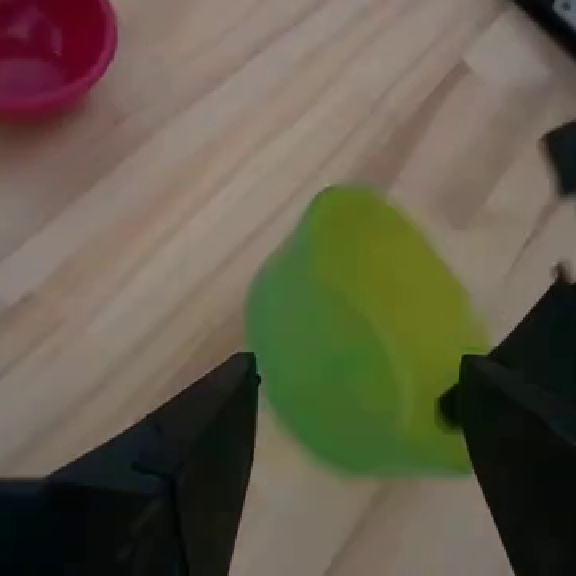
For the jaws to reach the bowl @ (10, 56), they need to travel twenty centimetres left, eight centimetres up and twenty-five centimetres forward.
